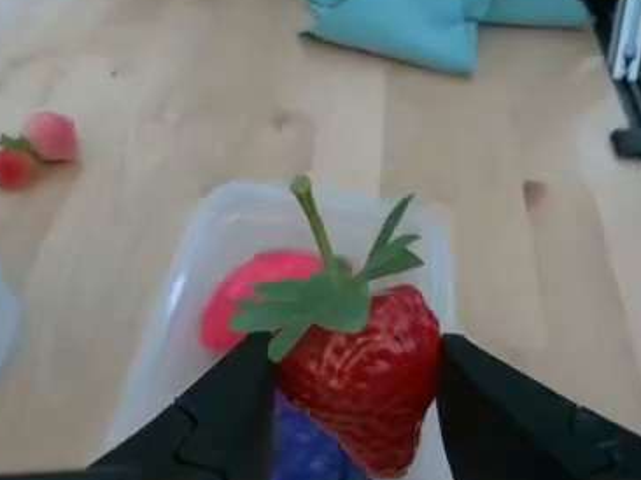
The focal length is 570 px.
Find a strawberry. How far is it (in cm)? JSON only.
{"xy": [354, 340], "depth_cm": 9.4}
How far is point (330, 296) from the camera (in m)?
0.10
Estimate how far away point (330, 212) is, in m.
0.34
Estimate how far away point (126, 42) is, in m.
0.44
